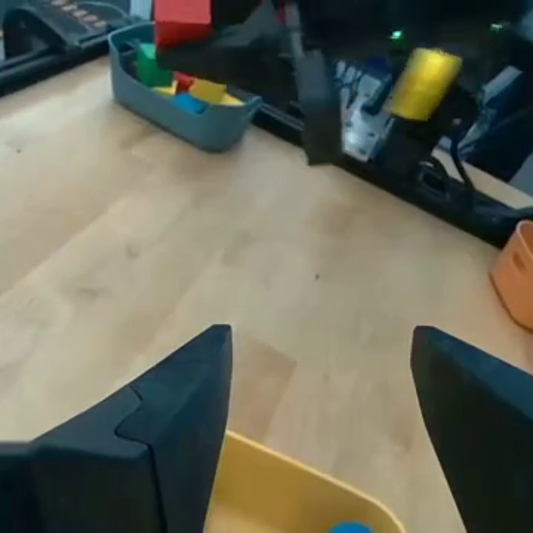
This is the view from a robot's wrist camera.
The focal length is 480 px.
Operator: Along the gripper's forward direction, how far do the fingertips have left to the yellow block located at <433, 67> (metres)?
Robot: 0.397m
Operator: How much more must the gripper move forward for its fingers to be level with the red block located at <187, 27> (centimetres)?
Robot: 20.9cm
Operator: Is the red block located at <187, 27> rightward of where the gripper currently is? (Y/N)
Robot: N
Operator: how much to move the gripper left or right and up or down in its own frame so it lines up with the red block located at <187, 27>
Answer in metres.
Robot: Left by 0.063m / up by 0.094m
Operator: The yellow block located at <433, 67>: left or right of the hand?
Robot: Right
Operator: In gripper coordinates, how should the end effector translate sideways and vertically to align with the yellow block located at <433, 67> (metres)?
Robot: Right by 0.136m / up by 0.083m
